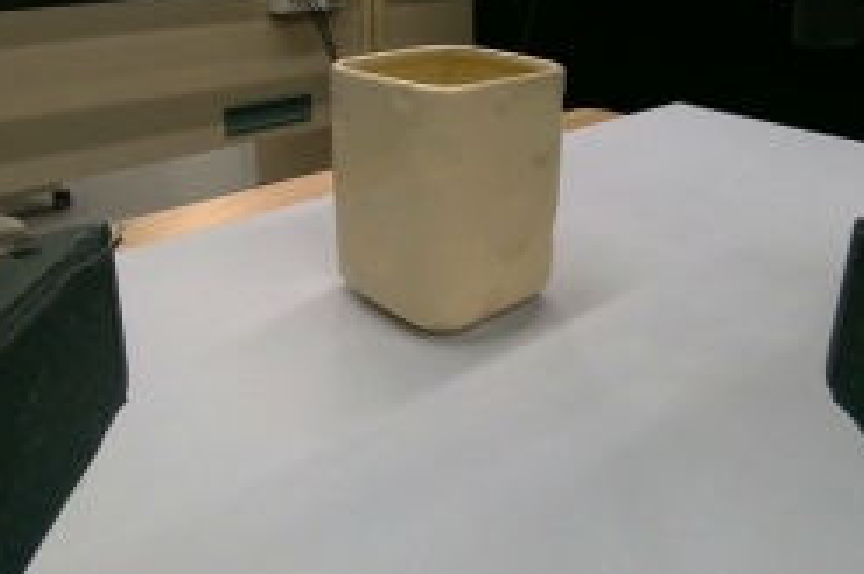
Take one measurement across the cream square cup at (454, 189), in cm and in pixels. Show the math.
Physical size ~ 9.7 cm
Edges: (334, 189), (557, 189)
Size in pixels = 557 - 334 = 223 px
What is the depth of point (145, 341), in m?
0.325
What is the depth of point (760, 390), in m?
0.286
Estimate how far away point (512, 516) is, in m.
0.229
